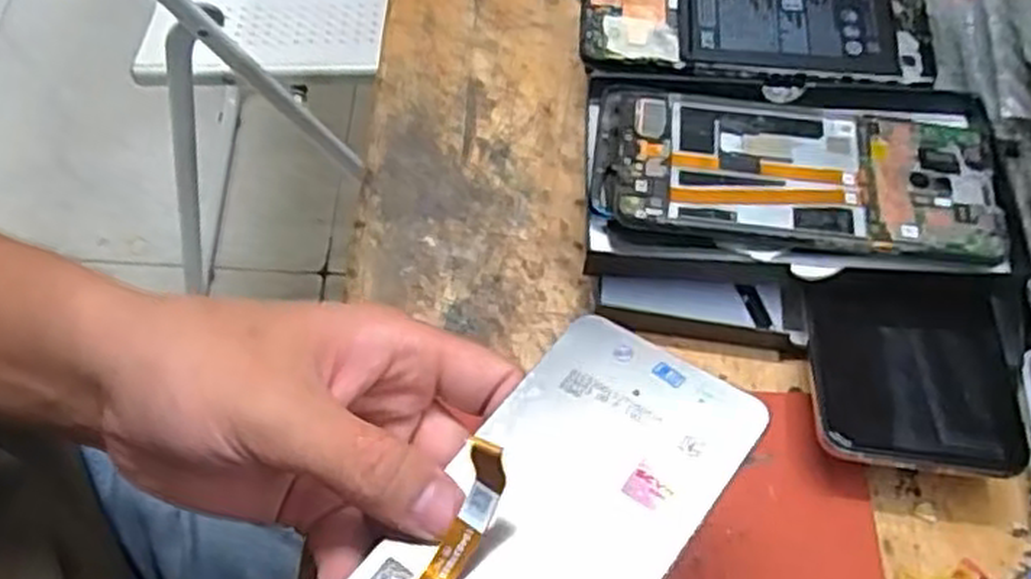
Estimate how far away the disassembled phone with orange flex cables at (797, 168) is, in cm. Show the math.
Edge pixels: (588, 160), (998, 197)
True size ≈ 17.4 cm
Size in the image = √((998 − 588)² + (197 − 160)²) = 412 px
Focal length ≈ 860 px
Depth = focal length × true size ÷ size in the image = 860 × 17.4 ÷ 412 = 36.3 cm
